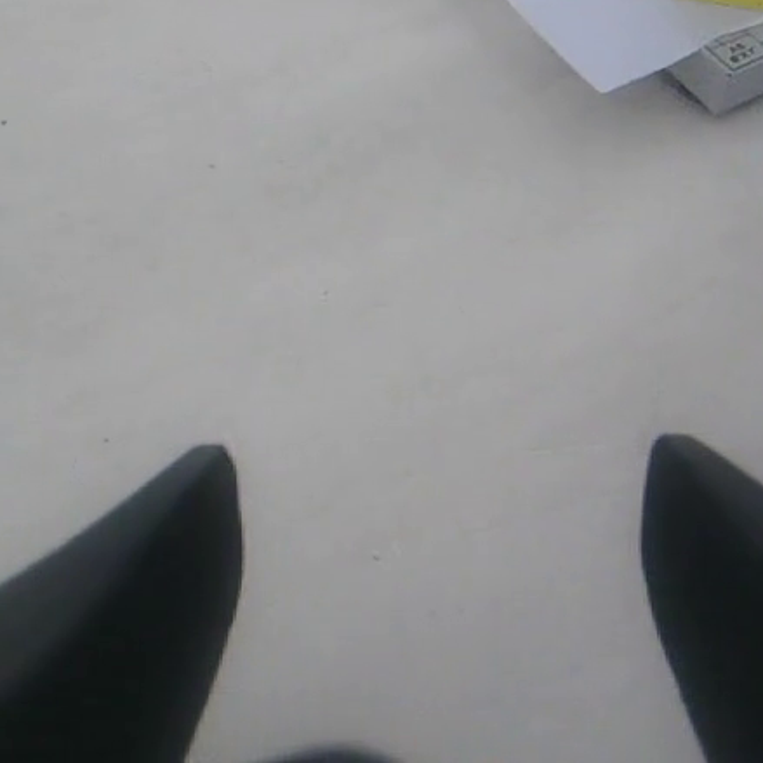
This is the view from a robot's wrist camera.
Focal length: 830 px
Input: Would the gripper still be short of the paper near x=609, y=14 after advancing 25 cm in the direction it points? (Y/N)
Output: Y
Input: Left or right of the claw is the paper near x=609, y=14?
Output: Right
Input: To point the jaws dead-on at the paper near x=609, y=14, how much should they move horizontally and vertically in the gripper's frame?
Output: 11.2 cm right, 5.9 cm up
